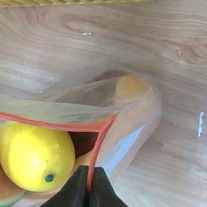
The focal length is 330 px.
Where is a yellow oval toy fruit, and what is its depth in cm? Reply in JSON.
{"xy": [35, 155], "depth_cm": 25.3}
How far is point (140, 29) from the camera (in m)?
0.35
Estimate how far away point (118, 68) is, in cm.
35.8
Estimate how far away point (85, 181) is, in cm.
12.5
